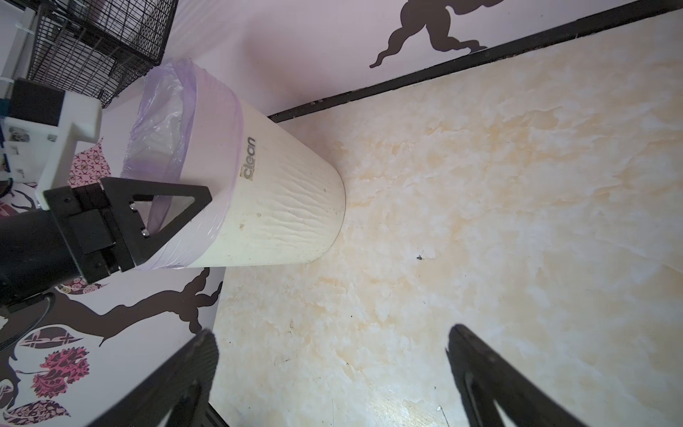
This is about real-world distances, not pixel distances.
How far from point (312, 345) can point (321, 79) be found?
522mm

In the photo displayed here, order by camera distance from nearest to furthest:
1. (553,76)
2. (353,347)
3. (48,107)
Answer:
(48,107)
(553,76)
(353,347)

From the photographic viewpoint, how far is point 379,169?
0.443 m

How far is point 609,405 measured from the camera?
0.760ft

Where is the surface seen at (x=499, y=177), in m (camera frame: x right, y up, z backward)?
(0.231, 0.032, -0.327)

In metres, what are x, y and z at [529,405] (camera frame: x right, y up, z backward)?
(0.048, -0.045, -0.057)

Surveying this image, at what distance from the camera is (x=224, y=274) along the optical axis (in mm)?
745

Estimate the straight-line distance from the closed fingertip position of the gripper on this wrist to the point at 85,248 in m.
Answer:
0.189

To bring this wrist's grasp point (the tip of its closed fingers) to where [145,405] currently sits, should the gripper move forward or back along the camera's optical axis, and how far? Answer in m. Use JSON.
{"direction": "back", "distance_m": 0.033}

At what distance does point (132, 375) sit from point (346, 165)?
69.1cm

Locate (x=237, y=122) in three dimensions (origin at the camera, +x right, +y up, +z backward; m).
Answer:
(-0.111, 0.088, -0.280)

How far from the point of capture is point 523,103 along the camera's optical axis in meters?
0.329

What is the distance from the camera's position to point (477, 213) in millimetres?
333

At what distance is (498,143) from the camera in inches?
13.24

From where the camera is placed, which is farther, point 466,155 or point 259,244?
point 466,155

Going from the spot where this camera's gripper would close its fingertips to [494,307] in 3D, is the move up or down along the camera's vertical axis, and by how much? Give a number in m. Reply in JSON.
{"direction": "down", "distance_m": 0.074}

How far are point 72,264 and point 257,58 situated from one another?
1.563 feet

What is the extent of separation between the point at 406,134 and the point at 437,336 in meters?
0.304

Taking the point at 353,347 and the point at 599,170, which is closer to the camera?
the point at 599,170

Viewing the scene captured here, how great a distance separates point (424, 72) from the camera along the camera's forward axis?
44.9 cm

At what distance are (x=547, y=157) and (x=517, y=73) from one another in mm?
127

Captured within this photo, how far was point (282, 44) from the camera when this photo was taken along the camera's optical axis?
0.471m

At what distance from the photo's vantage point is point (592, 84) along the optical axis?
0.951ft

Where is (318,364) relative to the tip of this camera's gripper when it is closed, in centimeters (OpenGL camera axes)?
(-2.3, -22.5, -33.8)

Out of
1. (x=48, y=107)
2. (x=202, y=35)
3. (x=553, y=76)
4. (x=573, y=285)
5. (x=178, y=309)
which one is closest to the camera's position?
(x=48, y=107)

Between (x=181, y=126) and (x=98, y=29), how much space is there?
0.469 meters

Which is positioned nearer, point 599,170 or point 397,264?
point 599,170
